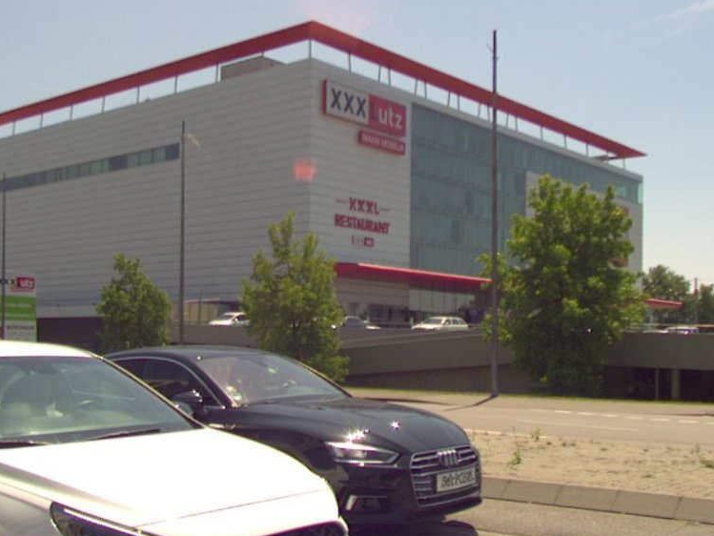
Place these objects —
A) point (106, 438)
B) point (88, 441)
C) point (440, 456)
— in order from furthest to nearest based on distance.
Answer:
point (440, 456), point (88, 441), point (106, 438)

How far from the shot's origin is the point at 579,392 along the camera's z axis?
35.0m

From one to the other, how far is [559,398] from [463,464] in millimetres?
28015

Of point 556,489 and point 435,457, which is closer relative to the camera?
point 435,457

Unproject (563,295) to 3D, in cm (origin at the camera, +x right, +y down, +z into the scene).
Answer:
(711, 94, 3396)

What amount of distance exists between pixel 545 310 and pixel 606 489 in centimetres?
2718

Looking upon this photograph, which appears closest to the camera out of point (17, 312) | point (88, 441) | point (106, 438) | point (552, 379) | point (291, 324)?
point (106, 438)

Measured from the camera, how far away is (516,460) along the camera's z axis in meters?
10.5

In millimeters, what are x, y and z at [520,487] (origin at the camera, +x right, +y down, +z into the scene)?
(1431, 1902, 8544)

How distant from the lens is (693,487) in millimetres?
8367

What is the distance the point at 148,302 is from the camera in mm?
49782

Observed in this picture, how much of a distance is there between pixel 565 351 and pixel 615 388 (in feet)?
30.4

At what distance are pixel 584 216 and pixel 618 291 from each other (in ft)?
9.59

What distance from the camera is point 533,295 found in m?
35.2

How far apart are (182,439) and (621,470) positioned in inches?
241

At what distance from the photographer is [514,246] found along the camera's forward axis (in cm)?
3576

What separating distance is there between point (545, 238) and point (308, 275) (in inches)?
489

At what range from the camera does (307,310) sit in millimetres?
41925

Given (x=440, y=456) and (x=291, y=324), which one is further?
(x=291, y=324)

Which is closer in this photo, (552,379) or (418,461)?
(418,461)

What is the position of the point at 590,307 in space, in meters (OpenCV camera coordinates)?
(8.24, 1.40, 34.91)

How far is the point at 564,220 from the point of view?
36.1 m

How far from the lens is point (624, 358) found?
36.6m
